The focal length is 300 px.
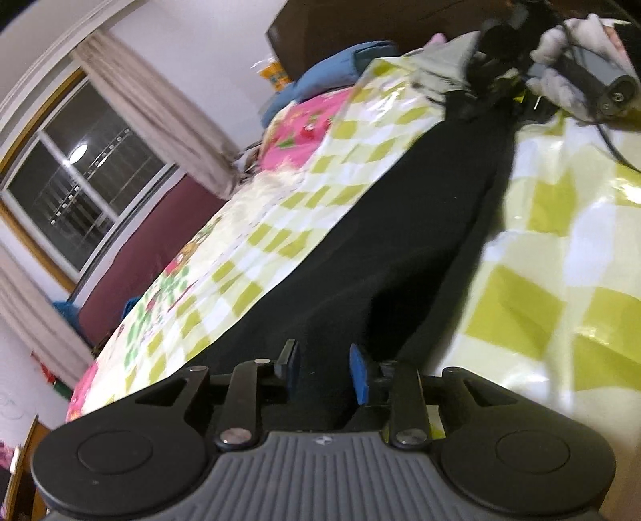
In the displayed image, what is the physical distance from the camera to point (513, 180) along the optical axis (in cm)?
21.9

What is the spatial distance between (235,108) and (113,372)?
2205 millimetres

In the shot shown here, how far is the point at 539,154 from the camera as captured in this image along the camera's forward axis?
20.8 cm

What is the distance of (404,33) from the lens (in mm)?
687

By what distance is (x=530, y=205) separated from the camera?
7.73 inches

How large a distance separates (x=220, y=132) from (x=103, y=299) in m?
1.609

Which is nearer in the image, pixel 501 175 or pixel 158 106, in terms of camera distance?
pixel 501 175

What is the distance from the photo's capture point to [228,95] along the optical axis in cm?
205.2

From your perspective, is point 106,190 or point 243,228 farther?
point 106,190

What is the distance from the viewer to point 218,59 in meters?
1.889

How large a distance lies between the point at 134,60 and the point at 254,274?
2499 mm

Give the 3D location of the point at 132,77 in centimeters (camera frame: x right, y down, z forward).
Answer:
(-148.2, -155.9, 157.1)

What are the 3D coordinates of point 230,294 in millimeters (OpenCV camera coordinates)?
(-149, 26, 468)

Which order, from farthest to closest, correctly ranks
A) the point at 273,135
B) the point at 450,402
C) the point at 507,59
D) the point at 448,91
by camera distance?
1. the point at 273,135
2. the point at 448,91
3. the point at 507,59
4. the point at 450,402

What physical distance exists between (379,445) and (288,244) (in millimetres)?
416

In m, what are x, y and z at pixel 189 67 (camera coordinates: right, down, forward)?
(-1.110, -1.744, 1.840)

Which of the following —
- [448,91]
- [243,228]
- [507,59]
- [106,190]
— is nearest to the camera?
[507,59]

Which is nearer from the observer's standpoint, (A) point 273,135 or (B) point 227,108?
(A) point 273,135

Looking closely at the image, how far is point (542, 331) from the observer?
130 millimetres

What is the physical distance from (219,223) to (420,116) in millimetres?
727

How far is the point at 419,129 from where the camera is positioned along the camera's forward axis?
0.434 meters

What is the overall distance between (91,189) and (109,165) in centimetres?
25.2

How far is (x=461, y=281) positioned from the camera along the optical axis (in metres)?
0.180
